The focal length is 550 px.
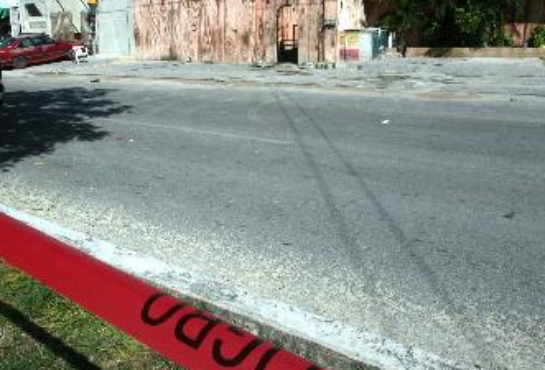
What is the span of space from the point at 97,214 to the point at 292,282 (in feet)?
7.05

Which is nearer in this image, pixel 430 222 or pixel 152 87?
pixel 430 222

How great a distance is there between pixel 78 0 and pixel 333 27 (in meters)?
18.4

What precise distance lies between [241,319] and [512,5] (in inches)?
980

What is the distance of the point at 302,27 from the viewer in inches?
826

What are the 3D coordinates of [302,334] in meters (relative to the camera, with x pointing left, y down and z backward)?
(-0.14, 0.76, -2.93)

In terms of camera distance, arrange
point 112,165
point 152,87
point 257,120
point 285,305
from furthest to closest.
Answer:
1. point 152,87
2. point 257,120
3. point 112,165
4. point 285,305

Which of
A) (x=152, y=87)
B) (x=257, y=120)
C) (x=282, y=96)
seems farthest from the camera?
(x=152, y=87)

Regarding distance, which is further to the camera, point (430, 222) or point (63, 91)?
point (63, 91)

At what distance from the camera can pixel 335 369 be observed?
279 centimetres

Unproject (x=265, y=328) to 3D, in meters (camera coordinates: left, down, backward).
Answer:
(0.04, 0.75, -2.97)

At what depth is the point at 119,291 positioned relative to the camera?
162 centimetres

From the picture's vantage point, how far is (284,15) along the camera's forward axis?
88.4 feet

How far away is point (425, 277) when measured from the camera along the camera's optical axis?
3.86 m

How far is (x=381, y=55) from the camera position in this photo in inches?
971

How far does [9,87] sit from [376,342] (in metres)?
15.9

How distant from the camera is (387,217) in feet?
16.3

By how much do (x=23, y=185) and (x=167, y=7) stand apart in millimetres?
22716

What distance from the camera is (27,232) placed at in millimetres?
1936

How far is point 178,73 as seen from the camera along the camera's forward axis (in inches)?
794

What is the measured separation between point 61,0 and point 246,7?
14241mm

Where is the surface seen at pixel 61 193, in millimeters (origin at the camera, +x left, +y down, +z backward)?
(2183, 86, -5532)

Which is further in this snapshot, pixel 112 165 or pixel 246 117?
pixel 246 117
